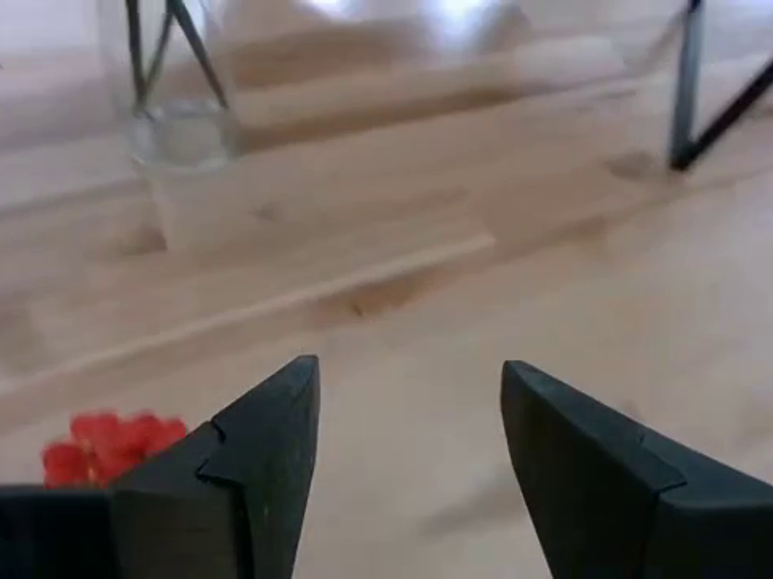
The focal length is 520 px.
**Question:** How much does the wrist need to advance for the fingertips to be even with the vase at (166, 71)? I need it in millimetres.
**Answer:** 212 mm.

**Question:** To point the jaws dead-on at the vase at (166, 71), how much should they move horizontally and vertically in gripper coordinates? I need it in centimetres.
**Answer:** Left: 12.2 cm, up: 7.3 cm.

